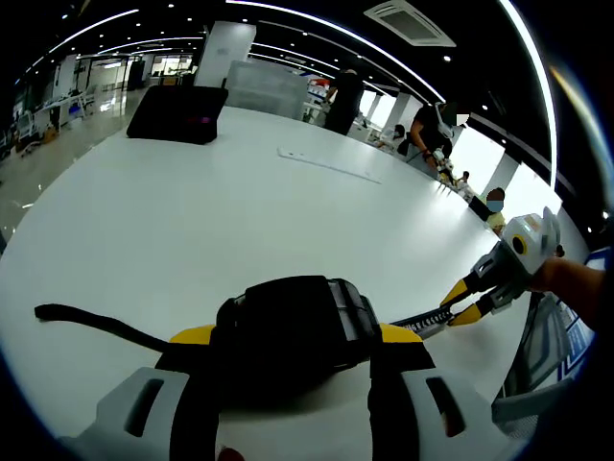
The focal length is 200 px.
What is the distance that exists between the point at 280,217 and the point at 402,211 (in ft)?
1.102

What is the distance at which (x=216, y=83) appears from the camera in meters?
2.943

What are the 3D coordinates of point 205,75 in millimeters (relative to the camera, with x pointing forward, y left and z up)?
(2725, 1856, 3048)

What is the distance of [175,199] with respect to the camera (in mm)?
236

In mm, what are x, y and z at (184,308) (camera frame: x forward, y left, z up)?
(142, 98, -64)

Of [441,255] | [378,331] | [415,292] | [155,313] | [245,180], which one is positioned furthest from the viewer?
[441,255]

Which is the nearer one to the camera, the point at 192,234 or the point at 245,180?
the point at 192,234

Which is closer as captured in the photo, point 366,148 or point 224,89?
point 224,89

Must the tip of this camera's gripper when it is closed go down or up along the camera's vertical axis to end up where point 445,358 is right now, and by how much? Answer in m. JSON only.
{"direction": "down", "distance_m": 0.097}

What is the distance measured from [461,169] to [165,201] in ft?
21.367

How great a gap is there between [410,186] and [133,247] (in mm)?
850

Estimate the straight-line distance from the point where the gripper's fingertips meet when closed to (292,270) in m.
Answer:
0.100

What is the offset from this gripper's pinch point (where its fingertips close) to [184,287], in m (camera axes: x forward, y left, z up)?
(0.041, 0.108, 0.009)

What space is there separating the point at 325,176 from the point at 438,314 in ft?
1.184

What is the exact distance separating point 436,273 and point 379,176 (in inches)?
16.49

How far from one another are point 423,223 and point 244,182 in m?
0.442

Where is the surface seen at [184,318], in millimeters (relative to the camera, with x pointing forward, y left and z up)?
(134, 94, -69)

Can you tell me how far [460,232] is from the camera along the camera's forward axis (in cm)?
56.3

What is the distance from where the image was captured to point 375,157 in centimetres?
89.9

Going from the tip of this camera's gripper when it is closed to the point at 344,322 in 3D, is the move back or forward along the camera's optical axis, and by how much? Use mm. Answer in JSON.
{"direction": "back", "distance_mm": 38}

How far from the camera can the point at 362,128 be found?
2994 mm

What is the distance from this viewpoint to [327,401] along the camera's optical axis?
11.8cm

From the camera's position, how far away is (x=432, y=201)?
70.8 cm

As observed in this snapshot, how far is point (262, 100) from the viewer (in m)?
0.891

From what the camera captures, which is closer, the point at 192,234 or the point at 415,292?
the point at 192,234

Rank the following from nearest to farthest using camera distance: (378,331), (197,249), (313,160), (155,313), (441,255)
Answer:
(378,331), (155,313), (197,249), (441,255), (313,160)

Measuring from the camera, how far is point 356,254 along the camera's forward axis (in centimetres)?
26.8
